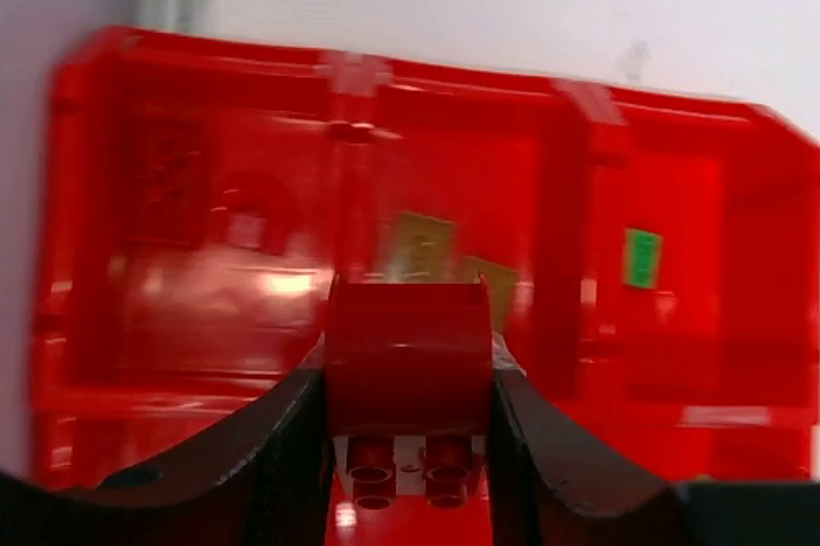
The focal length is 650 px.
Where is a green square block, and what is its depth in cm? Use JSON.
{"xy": [640, 243], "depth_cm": 37.1}
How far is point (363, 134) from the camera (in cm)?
28.5
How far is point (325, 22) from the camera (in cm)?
36.0
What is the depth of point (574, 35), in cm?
38.5
